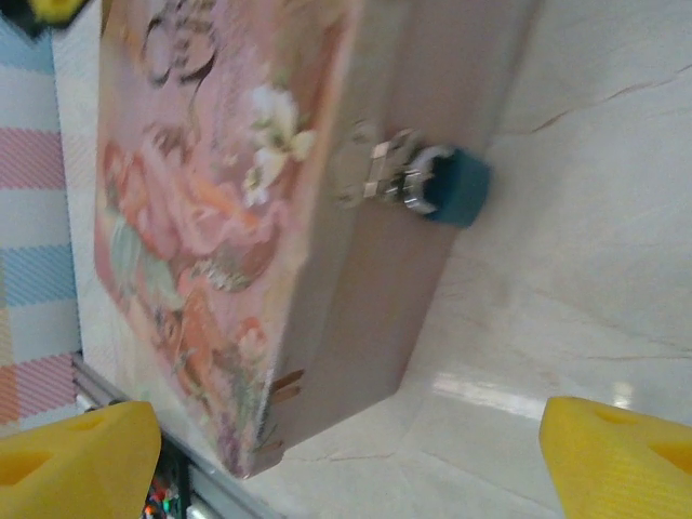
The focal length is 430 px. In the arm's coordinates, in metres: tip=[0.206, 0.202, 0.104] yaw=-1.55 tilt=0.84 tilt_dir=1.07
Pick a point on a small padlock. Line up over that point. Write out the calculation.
Small padlock: at (454, 186)
Going straight down, the gripper lands at: (522, 336)
Error right in the image: about -0.009 m
Error up in the image: about 0.055 m
Image right, in the arm's axes = (cos(yaw), sin(yaw)) = (cos(-1.55), sin(-1.55)) = (0.021, -1.000)
Image up, in the arm's axes = (-sin(yaw), cos(yaw)) = (1.000, 0.021)
Move = error right * image right + error up * image up = -0.009 * (0.021, -1.000) + 0.055 * (1.000, 0.021) = (0.055, 0.010) m
New position = tip + move = (0.206, 0.202) + (0.055, 0.010) = (0.261, 0.212) m
Length of the move = sqrt(0.055^2 + 0.010^2) = 0.056 m
Already lined up (within 0.02 m)? 0.056 >= 0.02, so no
